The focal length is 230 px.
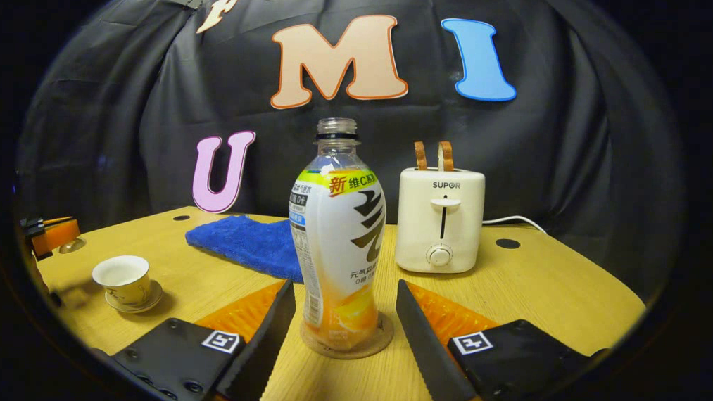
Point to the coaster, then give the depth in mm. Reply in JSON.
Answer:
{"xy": [379, 342], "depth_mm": 185}

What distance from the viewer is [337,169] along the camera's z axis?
13.2 cm

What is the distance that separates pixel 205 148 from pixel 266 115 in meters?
0.309

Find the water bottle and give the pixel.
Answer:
[336, 239]

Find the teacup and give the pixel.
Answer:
(124, 276)

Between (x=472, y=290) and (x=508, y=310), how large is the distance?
0.233 ft

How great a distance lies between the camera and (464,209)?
11.65 inches

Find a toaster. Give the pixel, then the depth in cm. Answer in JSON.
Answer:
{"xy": [440, 219], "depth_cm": 30.8}

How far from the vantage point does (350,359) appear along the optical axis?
0.553 feet

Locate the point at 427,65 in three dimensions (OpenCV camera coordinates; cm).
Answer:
(21.2, -44.5, 53.0)

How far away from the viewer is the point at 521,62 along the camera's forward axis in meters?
0.439

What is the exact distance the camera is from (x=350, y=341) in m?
0.166

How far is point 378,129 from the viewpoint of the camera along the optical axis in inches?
24.25

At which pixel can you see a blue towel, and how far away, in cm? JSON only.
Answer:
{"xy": [245, 243], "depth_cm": 38.8}

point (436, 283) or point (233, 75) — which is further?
point (233, 75)

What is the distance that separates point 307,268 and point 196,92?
38.39 inches

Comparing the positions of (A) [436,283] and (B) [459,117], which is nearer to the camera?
(A) [436,283]

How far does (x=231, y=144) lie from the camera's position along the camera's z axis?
2.346 feet

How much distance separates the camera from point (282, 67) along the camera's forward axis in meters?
0.613

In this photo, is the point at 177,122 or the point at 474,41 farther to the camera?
the point at 177,122

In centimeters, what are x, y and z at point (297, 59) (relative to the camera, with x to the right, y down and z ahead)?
(-19.5, -52.7, 59.7)

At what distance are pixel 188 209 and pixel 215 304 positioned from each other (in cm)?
72.6
